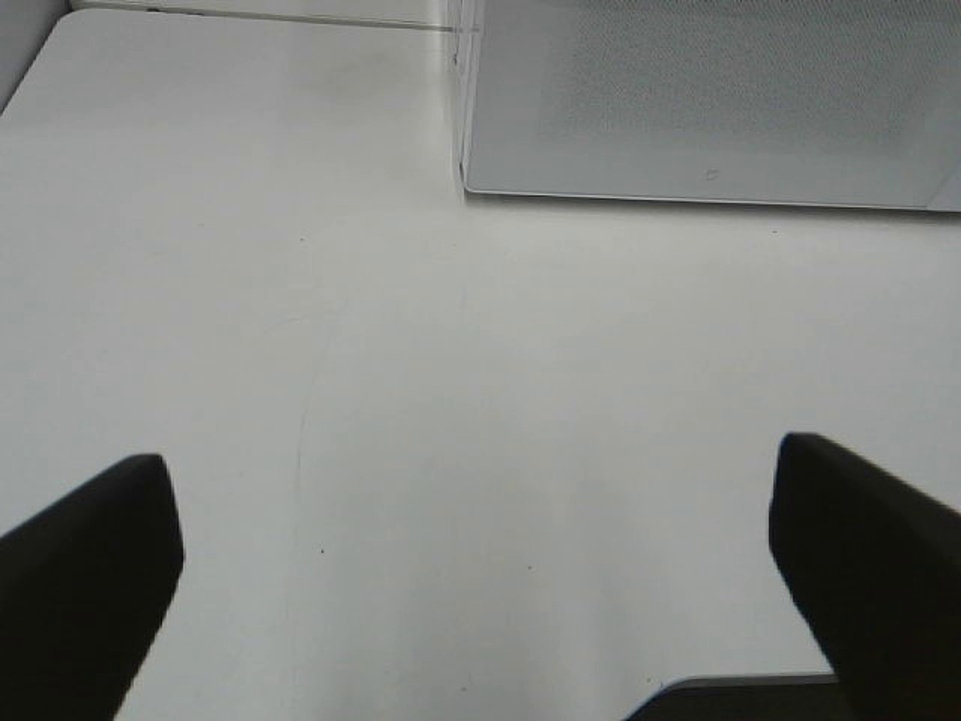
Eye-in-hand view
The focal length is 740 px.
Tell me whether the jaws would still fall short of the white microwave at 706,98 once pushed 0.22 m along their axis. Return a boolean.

true

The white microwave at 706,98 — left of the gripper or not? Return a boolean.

false

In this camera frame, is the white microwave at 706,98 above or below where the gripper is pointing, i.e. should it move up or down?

up

